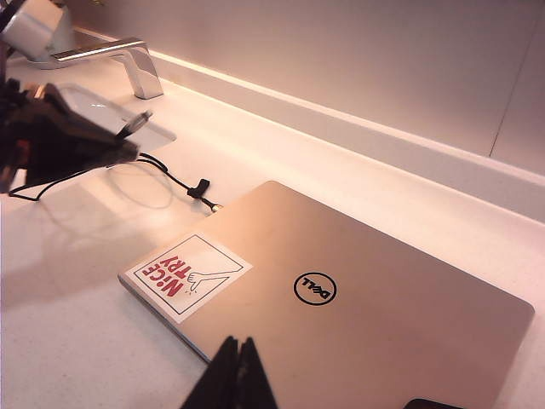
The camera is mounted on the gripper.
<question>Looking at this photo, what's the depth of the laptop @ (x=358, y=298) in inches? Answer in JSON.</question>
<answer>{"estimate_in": 13.9}</answer>
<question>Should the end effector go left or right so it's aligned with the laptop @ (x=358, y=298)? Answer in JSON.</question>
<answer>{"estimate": "right"}</answer>
